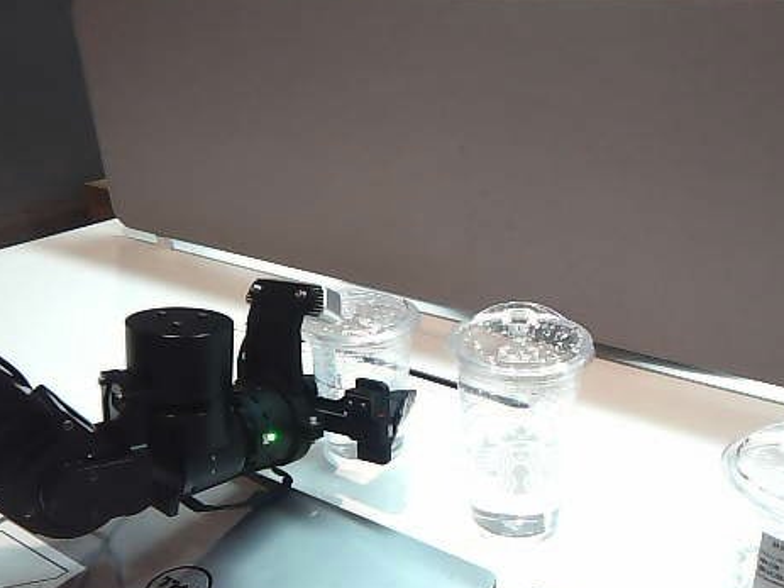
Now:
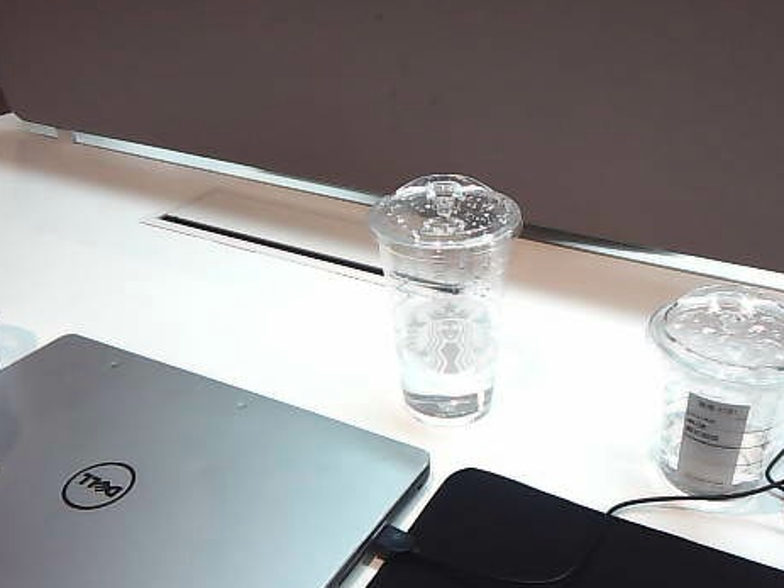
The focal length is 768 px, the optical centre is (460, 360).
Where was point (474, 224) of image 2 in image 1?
[549, 352]
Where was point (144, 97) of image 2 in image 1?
[240, 212]
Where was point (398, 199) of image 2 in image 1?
[475, 324]
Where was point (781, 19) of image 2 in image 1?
out of view
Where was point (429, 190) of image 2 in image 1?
[505, 317]
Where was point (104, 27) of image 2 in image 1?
[209, 150]
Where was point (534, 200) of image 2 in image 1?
[603, 321]
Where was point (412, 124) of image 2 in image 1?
[487, 246]
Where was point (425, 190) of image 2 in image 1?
[502, 316]
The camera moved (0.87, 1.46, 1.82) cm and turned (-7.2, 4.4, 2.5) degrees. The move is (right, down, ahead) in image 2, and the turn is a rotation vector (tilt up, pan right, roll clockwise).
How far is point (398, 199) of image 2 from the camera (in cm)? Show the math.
Match in image 1: (475, 324)
Lens distortion: small
Without the rotation = (475, 324) rotated by (7.2, -4.4, -2.5) degrees = (412, 227)
Shift in y = 227 - 199 = 28 px
Pixels from centre = 227 - 360 = -133 px
Depth = (focal length * move down - pixels from centre * move ahead) / shift = (768 * 1.46 - (-133) * 1.82) / 28 = (1121.28 - (-242.06)) / 28 = 1363.34 / 28 = 48.7 cm
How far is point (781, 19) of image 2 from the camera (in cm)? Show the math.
Match in image 1: out of view, so can't triangulate
Depth by eye ~ 58.3 cm
